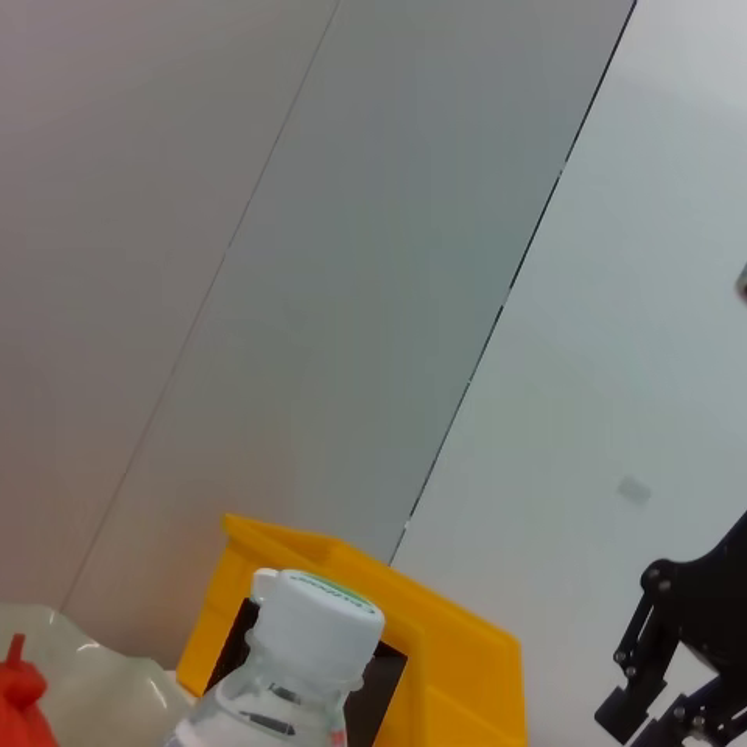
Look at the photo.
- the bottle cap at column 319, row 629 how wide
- 1.2 in, roughly.
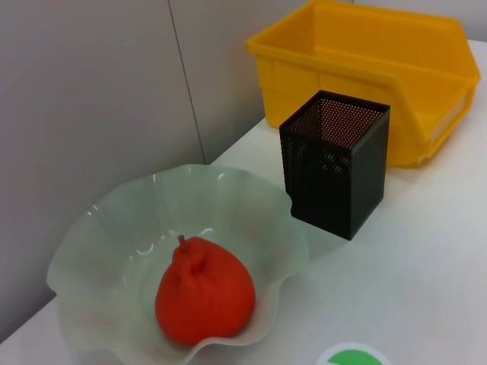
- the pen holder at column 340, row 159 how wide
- 3.9 in, roughly.
